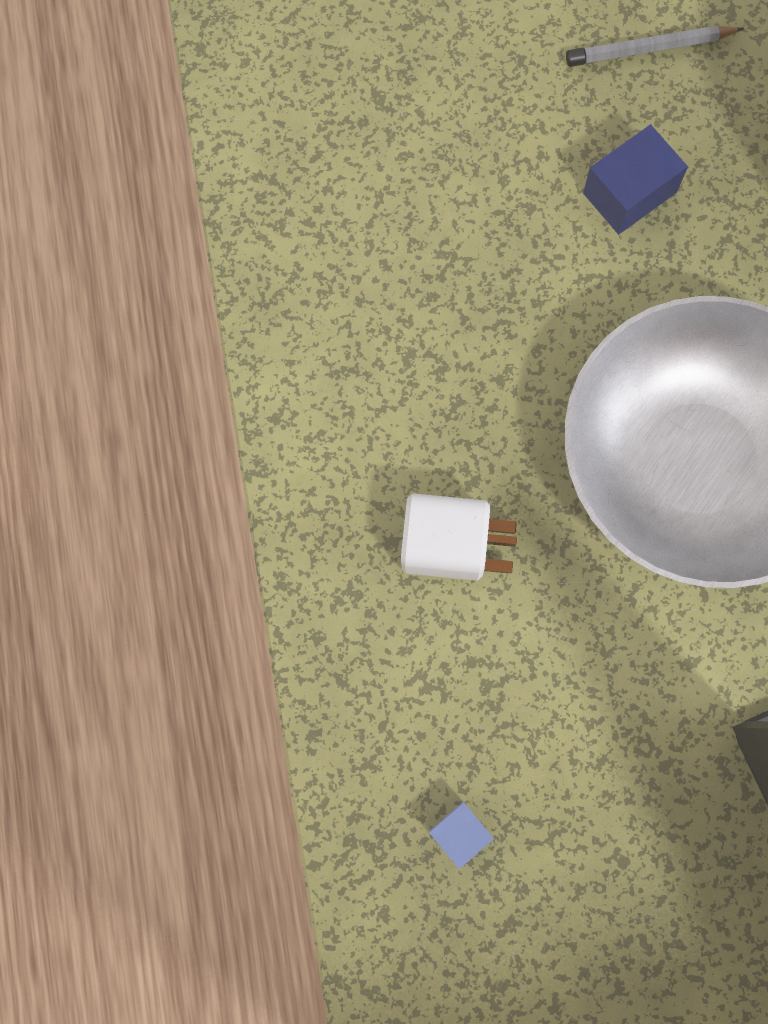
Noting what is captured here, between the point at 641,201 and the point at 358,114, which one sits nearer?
the point at 641,201

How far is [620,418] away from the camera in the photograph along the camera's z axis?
677 millimetres

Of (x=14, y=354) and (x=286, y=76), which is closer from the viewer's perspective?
(x=286, y=76)

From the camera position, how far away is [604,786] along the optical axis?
2.116ft

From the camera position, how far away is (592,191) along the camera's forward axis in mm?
701

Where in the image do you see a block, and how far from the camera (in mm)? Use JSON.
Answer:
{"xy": [634, 179], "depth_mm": 681}

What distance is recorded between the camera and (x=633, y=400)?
679mm

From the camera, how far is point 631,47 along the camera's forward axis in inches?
28.47

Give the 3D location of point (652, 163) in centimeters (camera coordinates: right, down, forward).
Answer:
(15.0, -19.5, 68.3)

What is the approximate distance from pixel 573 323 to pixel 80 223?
3.688 ft

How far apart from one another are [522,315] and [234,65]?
9.29 inches

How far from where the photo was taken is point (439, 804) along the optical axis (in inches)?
25.44

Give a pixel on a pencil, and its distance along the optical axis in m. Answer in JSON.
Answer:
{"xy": [648, 44], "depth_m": 0.723}

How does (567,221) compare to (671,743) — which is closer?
(671,743)

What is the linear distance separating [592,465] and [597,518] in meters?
0.044

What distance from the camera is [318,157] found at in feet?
2.382

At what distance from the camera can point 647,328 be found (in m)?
0.661

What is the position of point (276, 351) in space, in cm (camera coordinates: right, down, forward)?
(-6.2, -9.2, 70.2)

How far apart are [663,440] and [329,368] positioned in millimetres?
193
